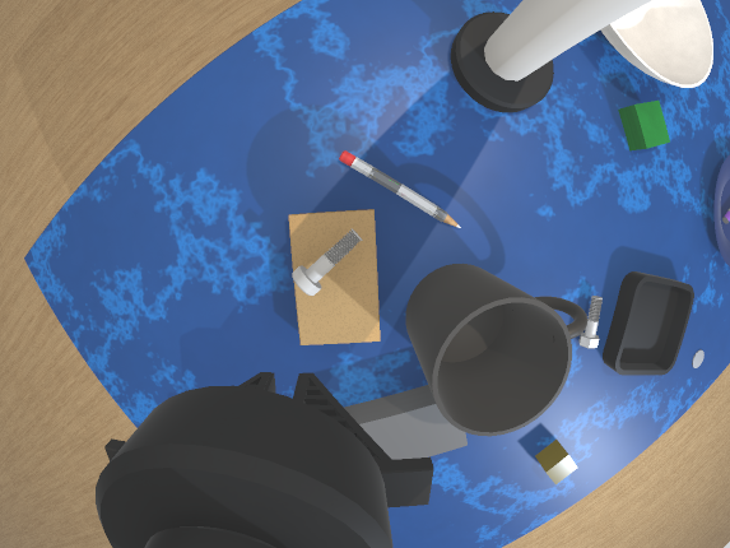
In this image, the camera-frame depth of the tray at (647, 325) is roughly 0.320 metres.
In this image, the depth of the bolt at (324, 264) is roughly 0.259 metres.
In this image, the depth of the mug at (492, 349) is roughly 0.306 metres.
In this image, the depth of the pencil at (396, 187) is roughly 0.281 metres.
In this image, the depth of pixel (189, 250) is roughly 0.293 metres.
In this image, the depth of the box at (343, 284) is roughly 0.280 metres.
